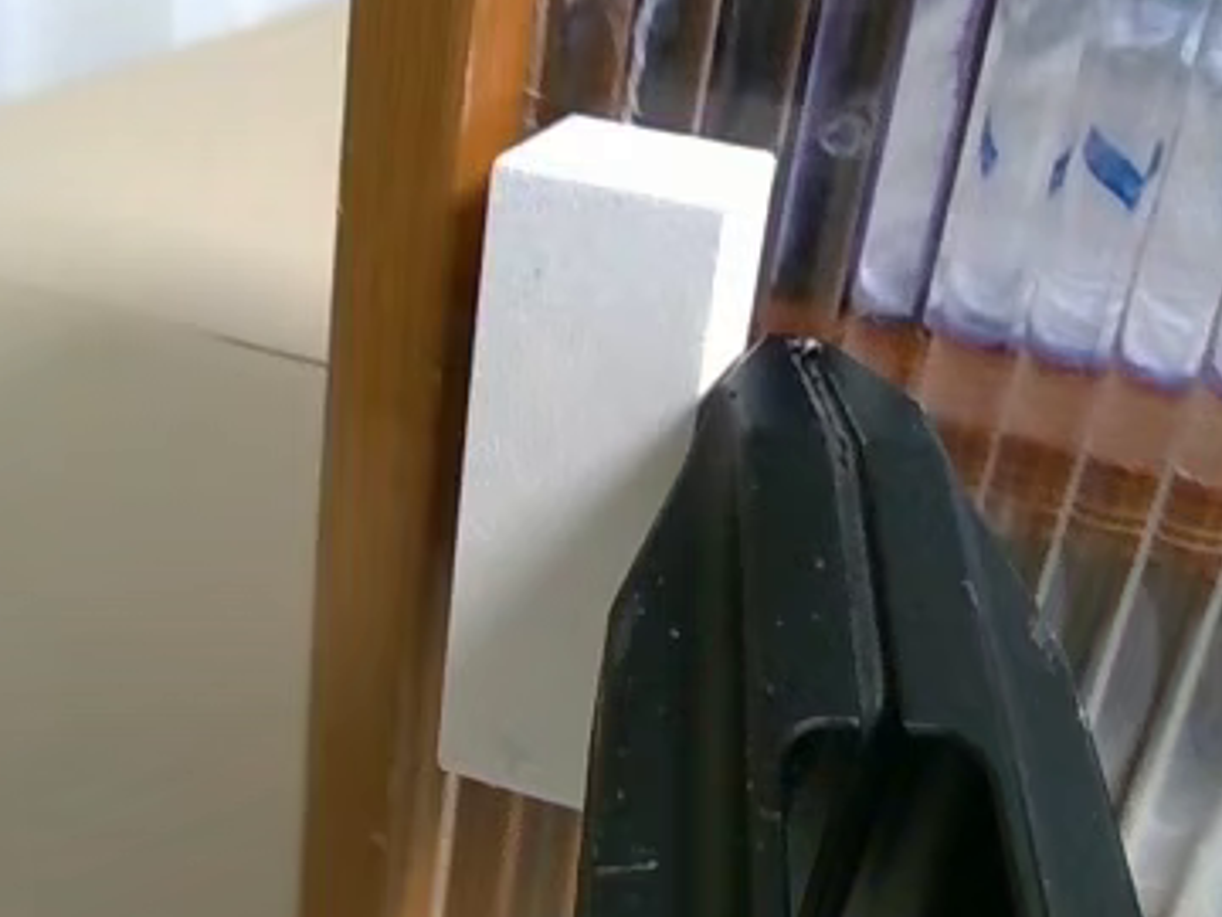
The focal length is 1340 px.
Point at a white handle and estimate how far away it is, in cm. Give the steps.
Pixel: (595, 439)
Endpoints: (526, 793), (640, 127)
Size in the image = sqrt((640 - 526)**2 + (793 - 127)**2) = 676 px
True size ~ 5.5 cm
Distance from the camera = focal length * true size / size in the image = 1340 * 5.5 / 676 = 10.9 cm
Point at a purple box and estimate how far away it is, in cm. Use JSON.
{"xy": [1121, 103], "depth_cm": 11.4}
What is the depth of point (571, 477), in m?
0.102
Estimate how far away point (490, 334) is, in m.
0.102
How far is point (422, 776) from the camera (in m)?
0.121
